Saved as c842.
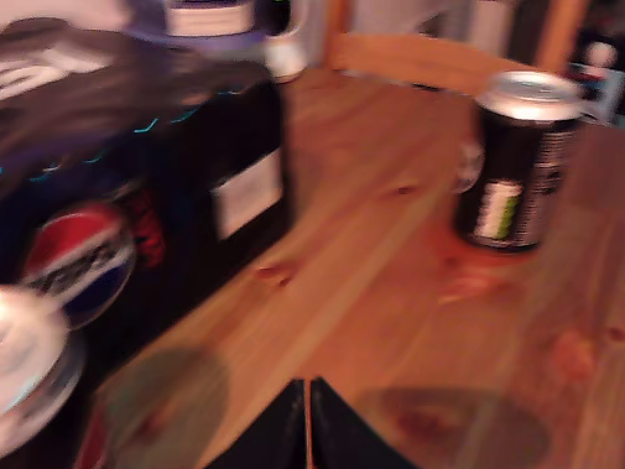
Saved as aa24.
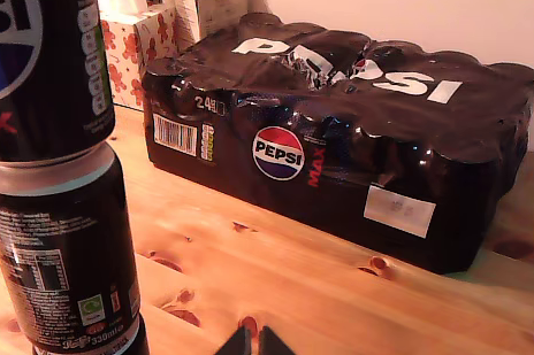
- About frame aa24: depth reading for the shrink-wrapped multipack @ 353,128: 47.7 cm
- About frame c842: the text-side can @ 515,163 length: 11.8 cm
